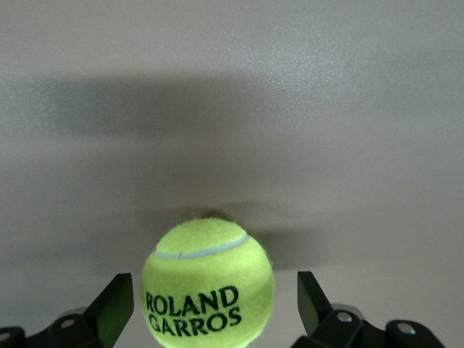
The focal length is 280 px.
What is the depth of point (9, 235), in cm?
16.8
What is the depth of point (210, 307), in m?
0.116
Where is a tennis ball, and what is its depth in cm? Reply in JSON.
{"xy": [208, 284], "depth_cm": 11.8}
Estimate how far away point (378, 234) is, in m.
0.177
